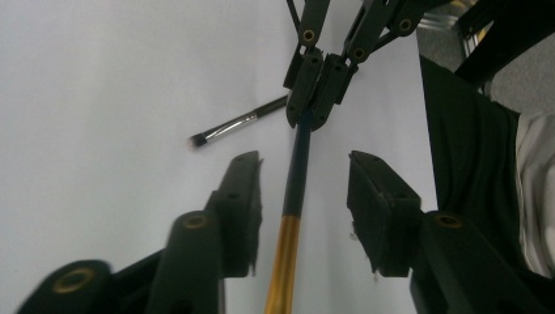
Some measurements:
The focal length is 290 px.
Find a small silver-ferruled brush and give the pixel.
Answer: (225,130)
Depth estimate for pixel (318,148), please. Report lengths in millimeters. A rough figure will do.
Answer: 216
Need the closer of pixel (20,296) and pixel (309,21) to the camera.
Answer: pixel (309,21)
